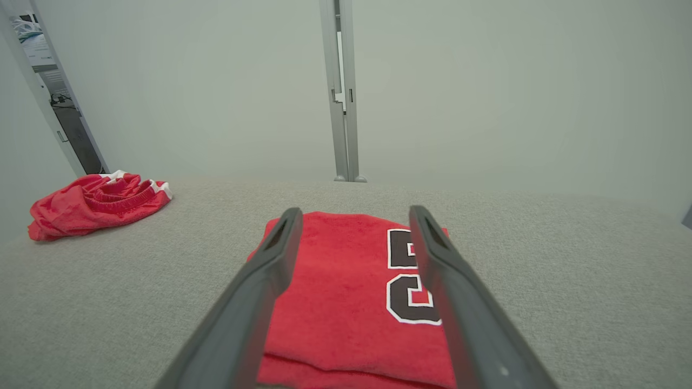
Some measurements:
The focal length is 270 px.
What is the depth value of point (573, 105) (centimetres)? 62.7 centimetres
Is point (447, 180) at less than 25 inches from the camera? No
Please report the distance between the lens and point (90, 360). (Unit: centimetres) 22.7 centimetres
